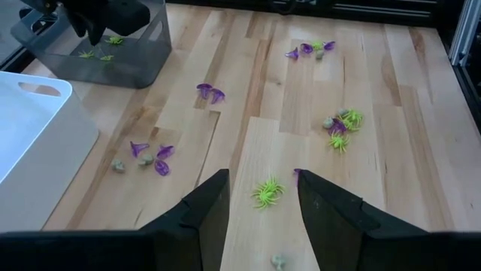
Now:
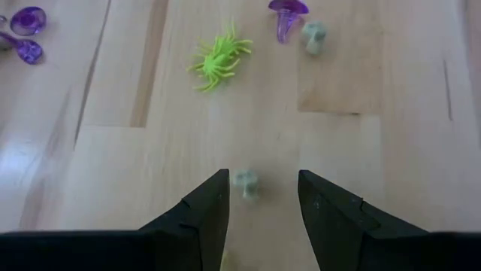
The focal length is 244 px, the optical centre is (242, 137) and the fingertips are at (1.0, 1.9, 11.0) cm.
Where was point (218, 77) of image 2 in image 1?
[267, 202]
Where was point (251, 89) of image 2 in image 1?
[283, 212]
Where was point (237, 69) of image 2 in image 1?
[276, 201]
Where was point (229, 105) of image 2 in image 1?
[272, 220]
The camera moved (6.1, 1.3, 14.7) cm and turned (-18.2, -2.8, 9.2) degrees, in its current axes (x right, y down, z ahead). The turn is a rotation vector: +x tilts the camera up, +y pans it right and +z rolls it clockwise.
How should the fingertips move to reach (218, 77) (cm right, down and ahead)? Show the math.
Same point in image 1: (267, 202)
Lens distortion: small
Corrected for the turn = (267, 202) rotated by (18.2, 2.8, -9.2) degrees = (282, 118)
Disparity in x = 282 - 218 = 64 px
Pixels from centre = 282 - 242 = 40 px
Depth = (focal length * move right - pixels from centre * move ahead) / disparity = (244 * 6.1 - 40 * 14.7) / 64 = (1488.4 - 588) / 64 = 900.4 / 64 = 14.1 cm
Right of the camera = (x - centre x) * depth / focal length = (218 - 242) * 14.1 / 244 = -1.4 cm
Down from the camera = (y - centre y) * depth / focal length = (77 - 137) * 14.1 / 244 = -3.5 cm
Offset = (right, down, depth) - fingertips = (-1.4, -3.5, 14.1) - (1.0, 1.9, 11.0) = (-2.4, -5.4, 3.1) cm
Would the fingertips close on that exact spot? no
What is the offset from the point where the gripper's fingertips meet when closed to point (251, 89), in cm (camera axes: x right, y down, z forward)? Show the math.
Same point in image 1: (283, 212)
Lens distortion: small
Corrected for the turn = (283, 212) rotated by (18.2, 2.8, -9.2) degrees = (299, 125)
Disparity in x = 299 - 251 = 48 px
Pixels from centre = 299 - 242 = 57 px
Depth = (focal length * move right - pixels from centre * move ahead) / disparity = (244 * 6.1 - 57 * 14.7) / 48 = (1488.4 - 837.9) / 48 = 650.5 / 48 = 13.6 cm
Right of the camera = (x - centre x) * depth / focal length = (251 - 242) * 13.6 / 244 = 0.5 cm
Down from the camera = (y - centre y) * depth / focal length = (89 - 137) * 13.6 / 244 = -2.7 cm
Offset = (right, down, depth) - fingertips = (0.5, -2.7, 13.6) - (1.0, 1.9, 11.0) = (-0.5, -4.6, 2.6) cm
Would the fingertips close on that exact spot? no
